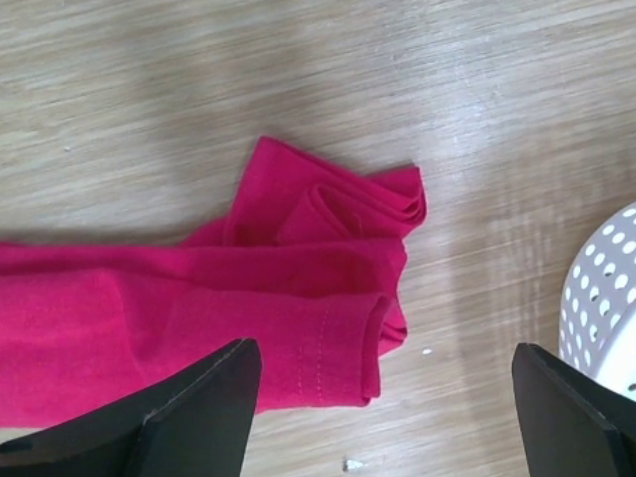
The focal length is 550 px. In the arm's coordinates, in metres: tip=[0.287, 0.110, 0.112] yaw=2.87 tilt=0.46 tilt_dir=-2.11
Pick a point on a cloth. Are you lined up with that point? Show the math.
Cloth: pixel (57, 332)
Going straight down, the gripper lands at: (371, 306)
Offset right in the image: about -0.119 m
Offset up in the image: about -0.025 m
Image right, in the arm's axes = (cos(yaw), sin(yaw)) = (cos(2.87), sin(2.87)) = (-0.963, 0.268)
Image up, in the arm's axes = (-sin(yaw), cos(yaw)) = (-0.268, -0.963)
Move = offset right * image right + offset up * image up = -0.119 * (-0.963, 0.268) + (-0.025) * (-0.268, -0.963) = (0.121, -0.008) m
Goal = tip + move = (0.287, 0.110) + (0.121, -0.008) = (0.408, 0.102) m
Length of the move = sqrt(0.121^2 + (-0.008)^2) = 0.121 m
Lined up (within 0.02 m)? 0.121 >= 0.02, so no
